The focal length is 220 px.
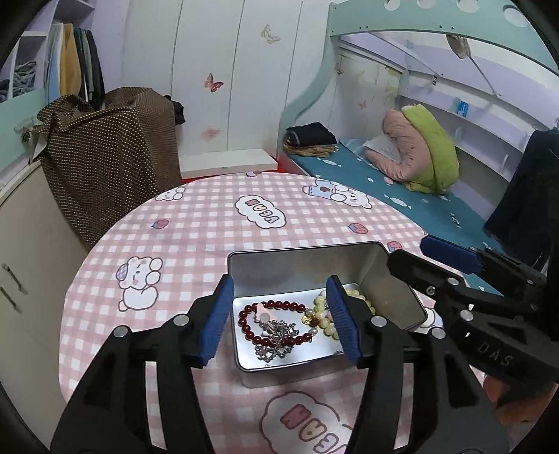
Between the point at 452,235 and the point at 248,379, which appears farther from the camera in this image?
the point at 452,235

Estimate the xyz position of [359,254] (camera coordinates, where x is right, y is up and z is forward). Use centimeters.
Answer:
(7.6, -2.8, 19.5)

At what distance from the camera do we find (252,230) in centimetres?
29.3

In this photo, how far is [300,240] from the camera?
28.7cm

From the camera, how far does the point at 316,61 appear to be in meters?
1.20

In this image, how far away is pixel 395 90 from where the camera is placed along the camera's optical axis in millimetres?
1502

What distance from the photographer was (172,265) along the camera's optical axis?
22.6 cm

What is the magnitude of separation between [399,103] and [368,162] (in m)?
0.83

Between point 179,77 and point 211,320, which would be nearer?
point 211,320

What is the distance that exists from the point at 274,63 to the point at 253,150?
25.92 inches

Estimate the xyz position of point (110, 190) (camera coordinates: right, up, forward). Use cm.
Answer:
(-59.3, 11.9, 57.1)

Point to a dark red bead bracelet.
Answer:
[277,306]

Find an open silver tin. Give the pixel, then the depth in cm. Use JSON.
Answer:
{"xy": [297, 258], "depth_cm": 18.1}

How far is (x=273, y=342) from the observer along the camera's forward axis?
16.8 centimetres

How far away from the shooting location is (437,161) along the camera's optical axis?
106.3 centimetres

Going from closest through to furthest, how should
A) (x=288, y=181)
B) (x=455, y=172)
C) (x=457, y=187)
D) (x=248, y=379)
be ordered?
(x=248, y=379) < (x=288, y=181) < (x=455, y=172) < (x=457, y=187)

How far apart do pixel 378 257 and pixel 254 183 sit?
10.79 inches

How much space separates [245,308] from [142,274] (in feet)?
0.42

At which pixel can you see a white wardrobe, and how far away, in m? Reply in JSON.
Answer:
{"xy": [224, 70], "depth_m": 1.068}

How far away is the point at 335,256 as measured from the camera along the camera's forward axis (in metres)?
0.19

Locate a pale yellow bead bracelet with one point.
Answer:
(320, 304)

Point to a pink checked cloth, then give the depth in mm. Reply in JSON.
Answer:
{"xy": [210, 224], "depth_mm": 294}
